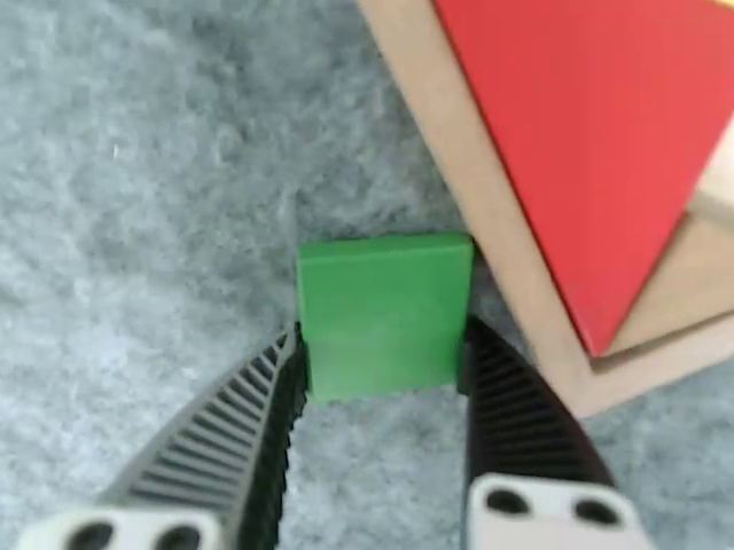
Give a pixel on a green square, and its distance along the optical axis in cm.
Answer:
[383,309], 10.5 cm

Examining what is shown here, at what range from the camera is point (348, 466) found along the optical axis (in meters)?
0.132

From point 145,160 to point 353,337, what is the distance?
0.172 feet

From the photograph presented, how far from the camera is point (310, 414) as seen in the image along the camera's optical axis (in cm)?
12.3

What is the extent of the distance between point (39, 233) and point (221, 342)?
41 mm

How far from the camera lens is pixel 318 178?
0.098 meters

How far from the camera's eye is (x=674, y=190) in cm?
9.5

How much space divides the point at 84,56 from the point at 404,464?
0.112 metres

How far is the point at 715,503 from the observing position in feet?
0.466

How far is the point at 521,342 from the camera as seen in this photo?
118 mm

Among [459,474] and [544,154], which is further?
[459,474]

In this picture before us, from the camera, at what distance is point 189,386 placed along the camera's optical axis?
0.393ft

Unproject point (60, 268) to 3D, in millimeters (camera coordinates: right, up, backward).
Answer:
(-60, 1, -106)

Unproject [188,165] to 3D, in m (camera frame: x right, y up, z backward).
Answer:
(-0.031, 0.020, -0.097)

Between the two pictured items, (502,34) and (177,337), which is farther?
(177,337)

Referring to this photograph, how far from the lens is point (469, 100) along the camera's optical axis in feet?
0.285

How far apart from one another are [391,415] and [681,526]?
95mm
